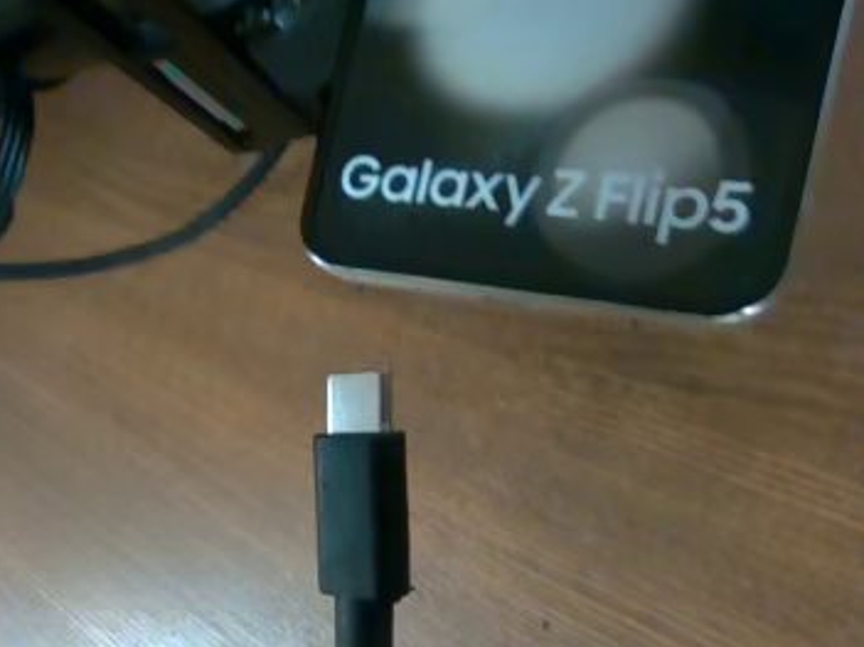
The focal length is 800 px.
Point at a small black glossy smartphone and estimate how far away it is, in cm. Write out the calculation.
Position in the image: (569, 131)
Edges: (330, 103), (812, 153)
Size in the image = √((812 − 330)² + (153 − 103)²) = 485 px
Real size ≈ 7.1 cm
Distance = focal length × real size / size in the image = 800 × 7.1 / 485 = 11.7 cm
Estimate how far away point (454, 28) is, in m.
0.122
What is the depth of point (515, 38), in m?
0.118
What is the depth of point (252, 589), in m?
0.289
